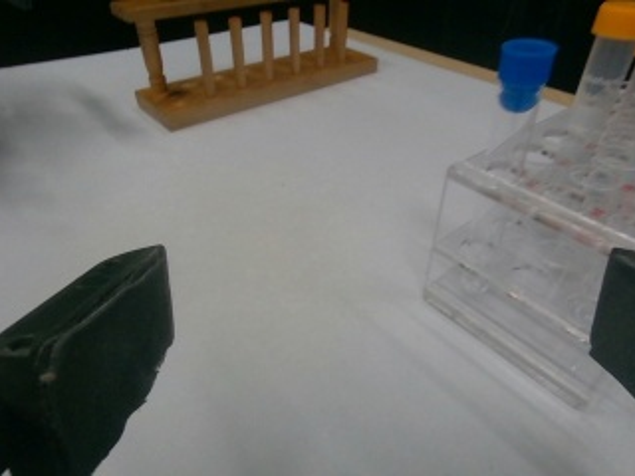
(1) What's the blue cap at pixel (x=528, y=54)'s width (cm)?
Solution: 1.5
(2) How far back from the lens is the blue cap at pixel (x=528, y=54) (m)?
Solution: 0.131
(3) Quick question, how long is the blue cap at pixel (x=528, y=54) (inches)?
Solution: 0.9
